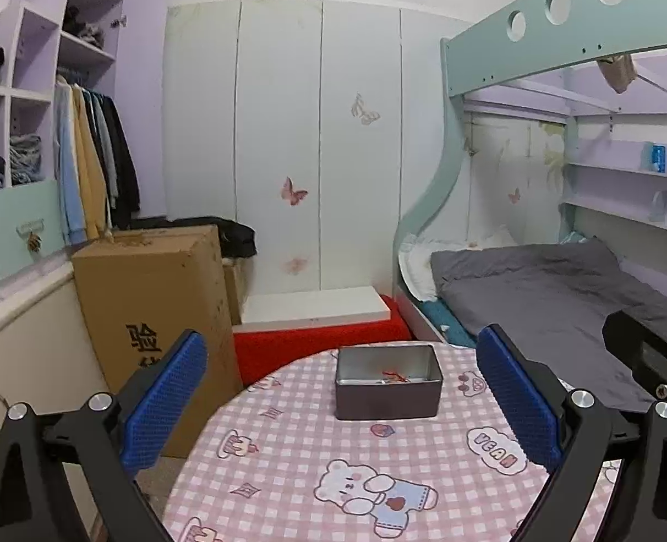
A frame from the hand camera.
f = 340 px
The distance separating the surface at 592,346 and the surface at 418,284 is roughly 3 feet.
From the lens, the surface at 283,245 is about 5 feet away.
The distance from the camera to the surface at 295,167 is 5 feet.
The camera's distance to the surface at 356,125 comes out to 5 feet.
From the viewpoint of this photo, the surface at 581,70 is 4 feet away.
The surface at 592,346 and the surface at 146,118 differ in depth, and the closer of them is the surface at 592,346.
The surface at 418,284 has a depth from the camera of 5 feet.
